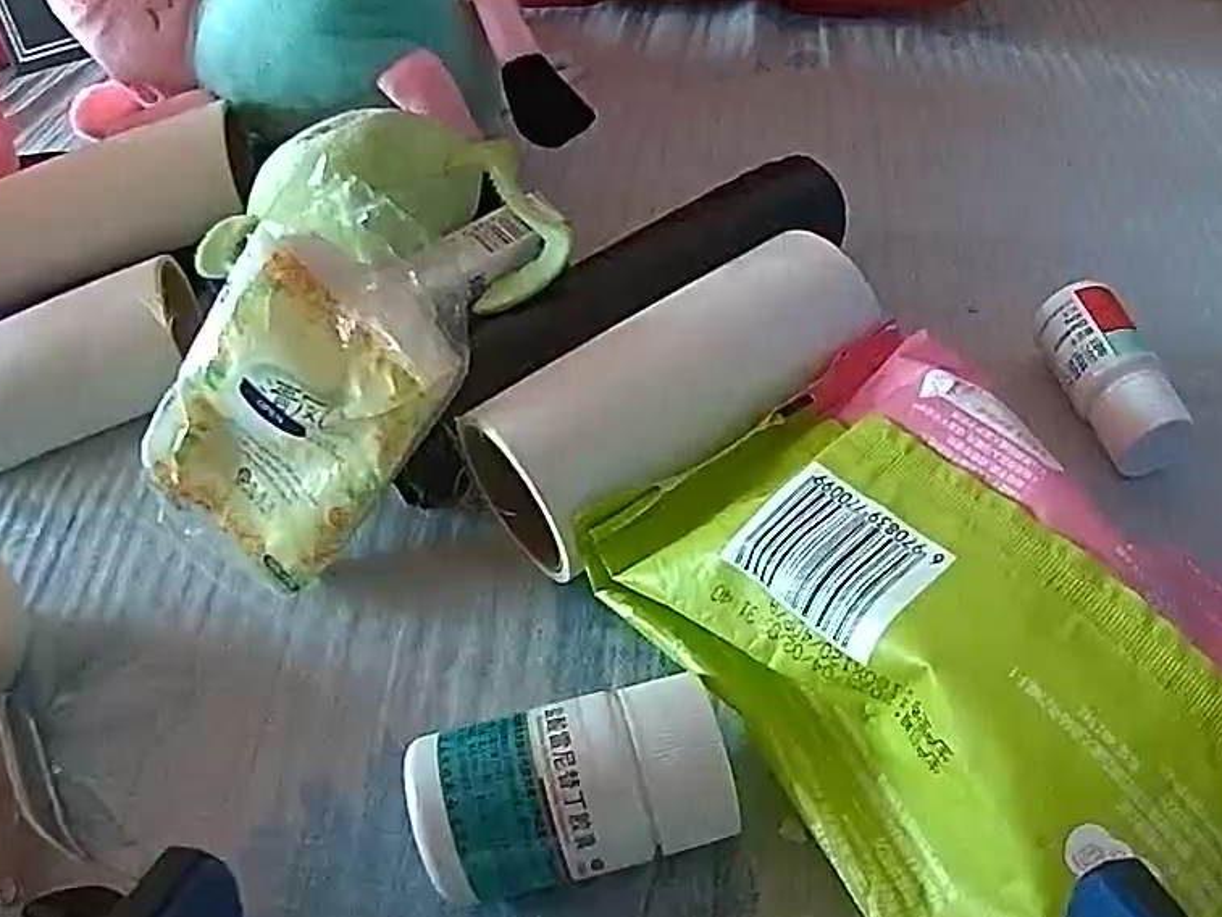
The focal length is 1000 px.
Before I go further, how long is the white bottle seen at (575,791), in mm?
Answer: 60 mm
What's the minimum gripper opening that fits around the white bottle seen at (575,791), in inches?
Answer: 1.3 in
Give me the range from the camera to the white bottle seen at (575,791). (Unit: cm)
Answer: 17.6 cm
